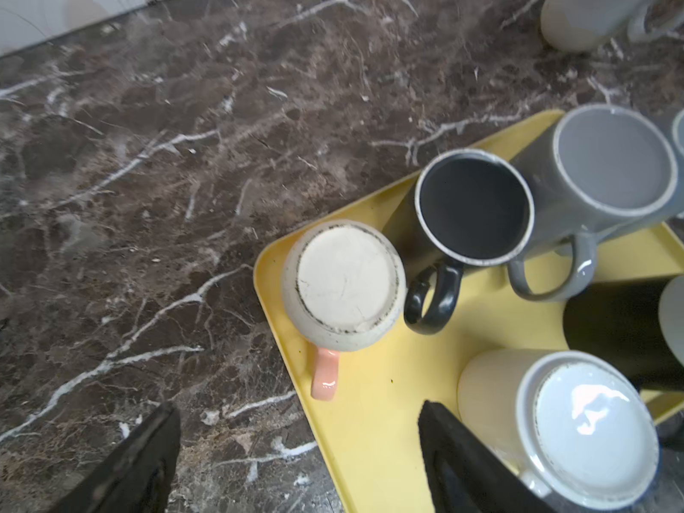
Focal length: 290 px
How much lateral travel brings the tool tip in line with the white cup near (557,412)? I need it in cm.
Answer:
Right: 15.8 cm
what is distance of the mug near (343,273) to the camera
I need it in cm.
Answer:
18.7 cm
I want to know the distance between the gripper fingertips and the pink handle. I need it in cm.
Answer:
11.8 cm
Would the hand remain short of the white cup near (557,412) following a 8 cm forward move along its axis?
Answer:
No
Please report the left/right offset of the mug near (343,273) from the gripper. I need it in cm.
Answer:
Right: 2.9 cm
